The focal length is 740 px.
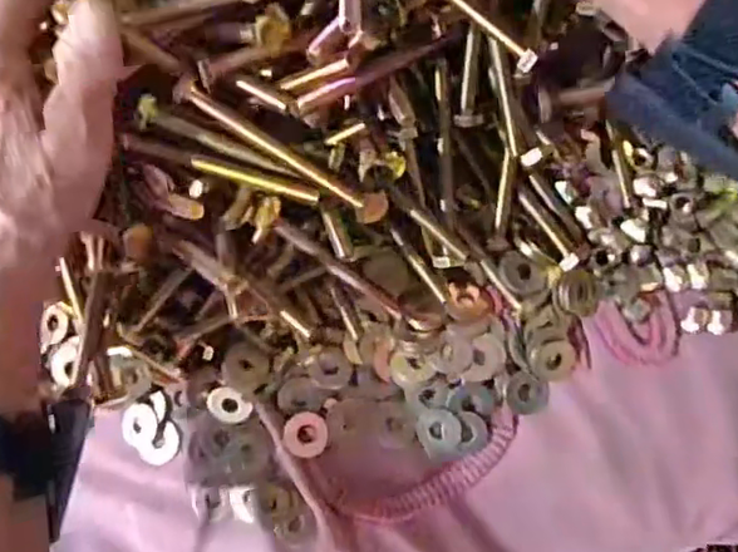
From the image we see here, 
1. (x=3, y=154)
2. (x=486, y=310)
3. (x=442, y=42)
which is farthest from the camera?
(x=486, y=310)

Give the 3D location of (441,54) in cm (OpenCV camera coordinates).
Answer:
(3.6, -11.2, 37.5)

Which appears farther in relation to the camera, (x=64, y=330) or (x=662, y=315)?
(x=64, y=330)

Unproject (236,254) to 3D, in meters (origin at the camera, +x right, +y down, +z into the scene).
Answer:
(-0.066, -0.011, 0.371)

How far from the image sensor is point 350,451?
16.41 inches

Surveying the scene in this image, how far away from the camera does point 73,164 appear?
327 millimetres

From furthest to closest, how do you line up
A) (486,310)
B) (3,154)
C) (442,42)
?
(486,310)
(442,42)
(3,154)

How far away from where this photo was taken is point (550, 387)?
16.09 inches

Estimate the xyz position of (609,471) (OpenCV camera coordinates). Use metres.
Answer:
(0.132, 0.108, 0.409)

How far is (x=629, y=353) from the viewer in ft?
1.320

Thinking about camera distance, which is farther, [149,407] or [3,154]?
[149,407]

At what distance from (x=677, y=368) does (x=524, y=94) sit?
0.548 feet

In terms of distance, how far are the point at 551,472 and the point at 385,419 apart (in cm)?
9.6

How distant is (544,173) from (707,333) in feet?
0.400

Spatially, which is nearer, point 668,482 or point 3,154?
point 3,154

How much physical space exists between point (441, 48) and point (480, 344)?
157 mm

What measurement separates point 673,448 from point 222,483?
0.826 feet

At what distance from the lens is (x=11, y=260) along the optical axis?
317 mm

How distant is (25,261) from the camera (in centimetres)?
32.1

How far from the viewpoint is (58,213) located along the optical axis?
0.325 metres

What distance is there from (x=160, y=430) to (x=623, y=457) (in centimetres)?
26.3

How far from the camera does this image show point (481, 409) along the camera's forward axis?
40.5 cm

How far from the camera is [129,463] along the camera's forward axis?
434mm
